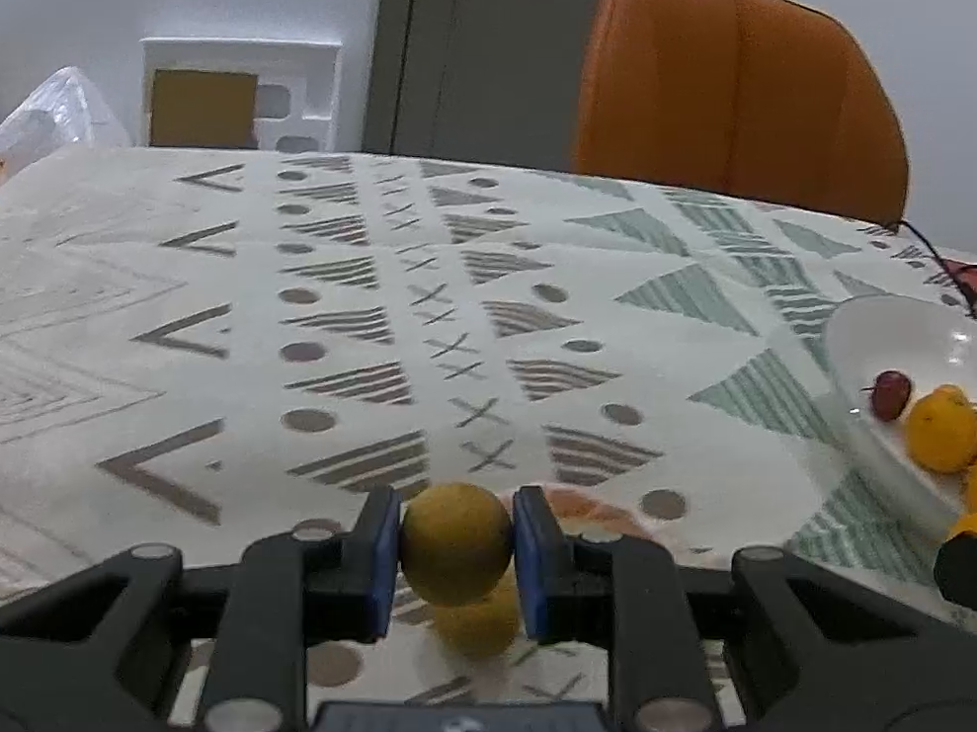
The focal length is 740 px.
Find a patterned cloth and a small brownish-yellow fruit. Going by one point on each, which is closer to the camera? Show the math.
Patterned cloth: pixel (196, 350), depth ≈ 29.0 cm
Small brownish-yellow fruit: pixel (453, 528), depth ≈ 12.7 cm
Compare the depths: 12.7 < 29.0
Closer: small brownish-yellow fruit
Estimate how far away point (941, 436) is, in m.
0.28
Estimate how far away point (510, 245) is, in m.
0.41
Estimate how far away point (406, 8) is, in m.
1.53
